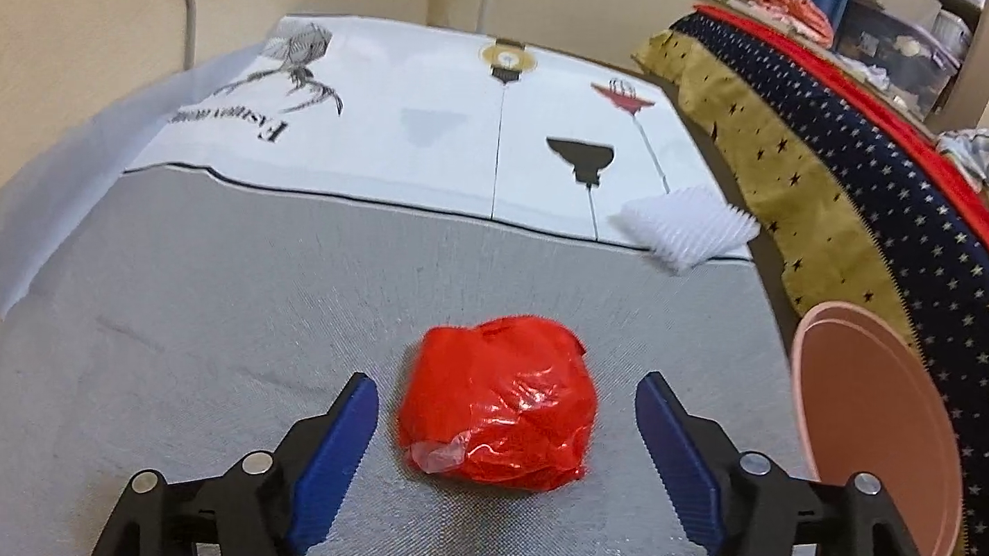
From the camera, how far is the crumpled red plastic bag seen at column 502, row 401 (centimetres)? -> I'd estimate 14.3 centimetres.
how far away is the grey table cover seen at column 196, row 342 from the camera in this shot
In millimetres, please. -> Looks like 154 millimetres.
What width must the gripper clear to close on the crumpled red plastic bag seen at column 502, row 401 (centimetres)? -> I'd say 7.1 centimetres.
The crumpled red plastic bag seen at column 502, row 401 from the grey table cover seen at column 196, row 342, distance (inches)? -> Estimated: 5.5 inches.
